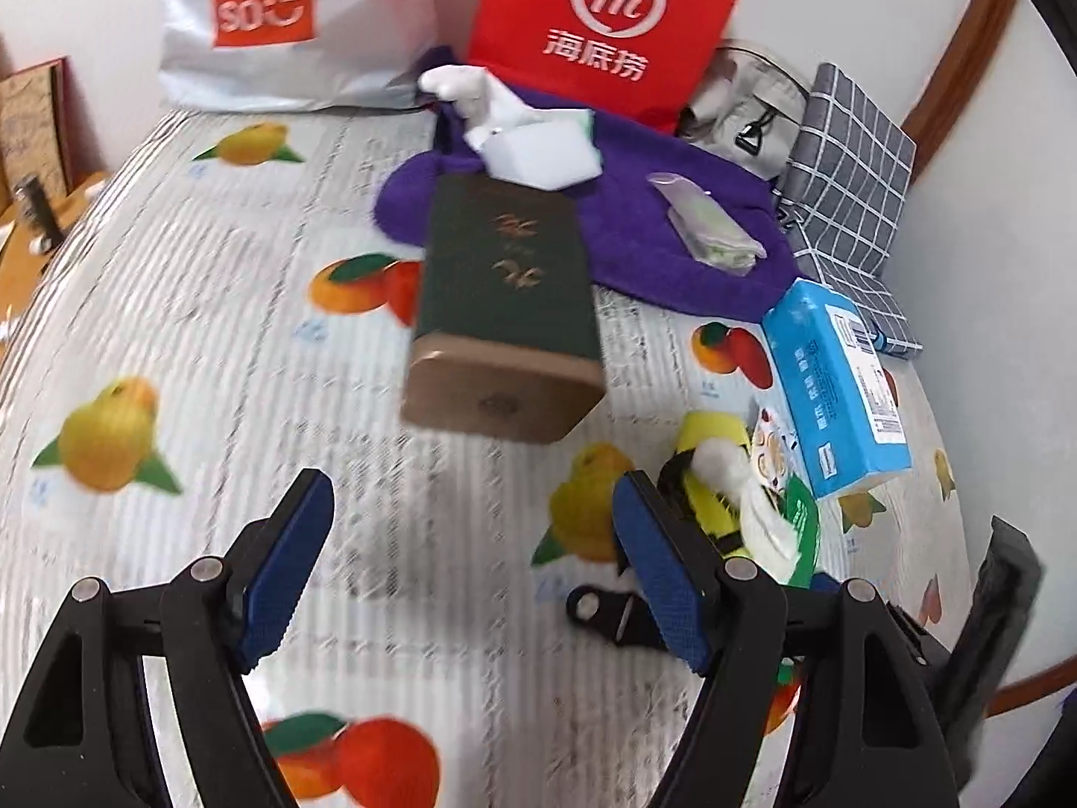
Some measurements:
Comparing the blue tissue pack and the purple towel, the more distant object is the purple towel.
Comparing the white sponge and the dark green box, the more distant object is the white sponge.
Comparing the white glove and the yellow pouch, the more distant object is the white glove.
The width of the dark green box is 7.6 cm.
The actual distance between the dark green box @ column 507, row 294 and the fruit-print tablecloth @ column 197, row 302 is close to 17.1 cm.
